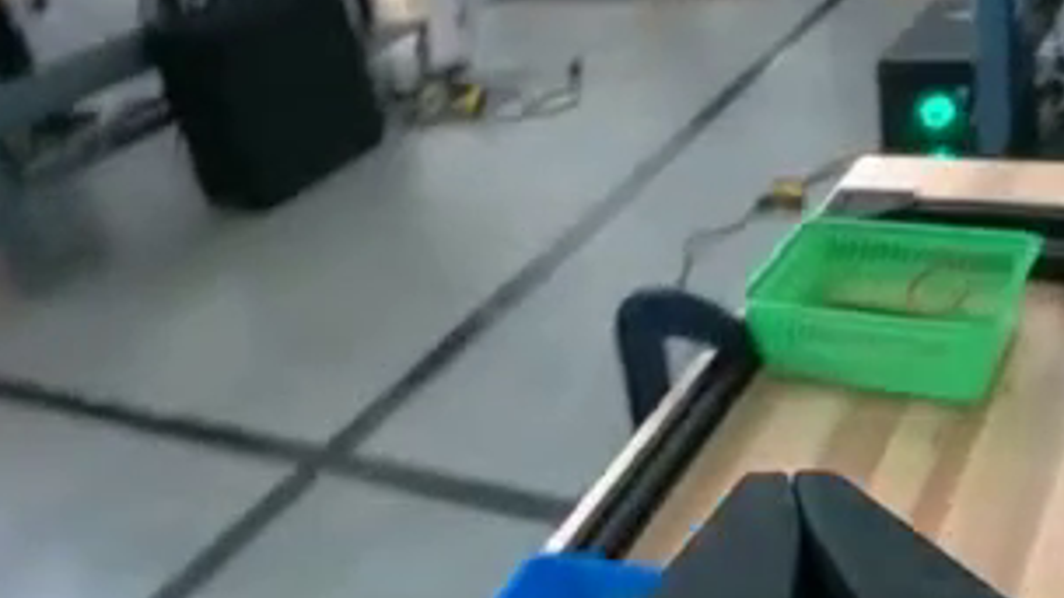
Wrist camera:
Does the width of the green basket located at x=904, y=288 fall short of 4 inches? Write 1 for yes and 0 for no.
0
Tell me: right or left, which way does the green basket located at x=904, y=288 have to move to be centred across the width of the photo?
left
